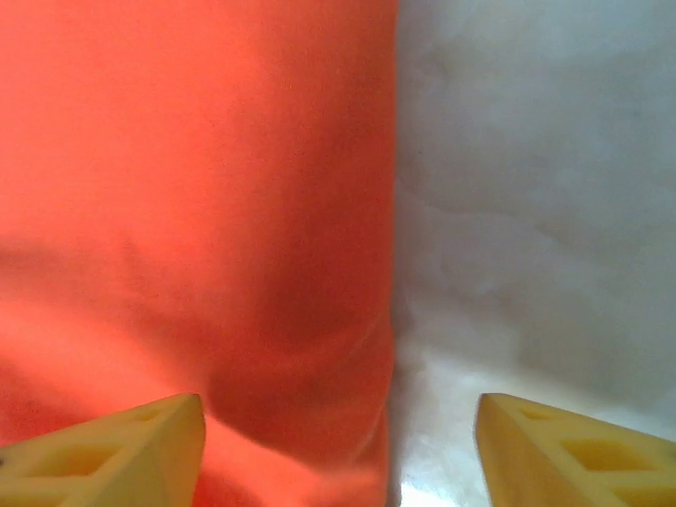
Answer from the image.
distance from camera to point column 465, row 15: 11 cm.
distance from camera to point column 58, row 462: 7 cm.
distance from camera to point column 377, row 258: 12 cm.
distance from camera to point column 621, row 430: 7 cm.
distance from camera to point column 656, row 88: 10 cm.
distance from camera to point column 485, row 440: 9 cm.
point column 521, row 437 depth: 7 cm.
